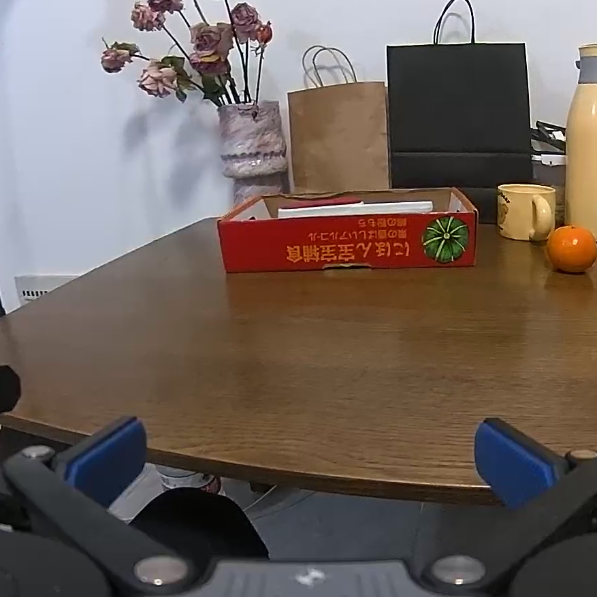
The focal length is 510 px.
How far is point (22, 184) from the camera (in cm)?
129.1
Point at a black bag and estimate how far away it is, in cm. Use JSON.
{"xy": [455, 101], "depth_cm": 80.5}
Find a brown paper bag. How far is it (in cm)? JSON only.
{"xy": [338, 122], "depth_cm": 92.6}
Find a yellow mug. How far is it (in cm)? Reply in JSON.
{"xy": [523, 208], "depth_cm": 70.8}
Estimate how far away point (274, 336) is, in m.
0.455
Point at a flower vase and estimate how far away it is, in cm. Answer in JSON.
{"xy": [251, 137], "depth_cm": 92.5}
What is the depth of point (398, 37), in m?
0.886
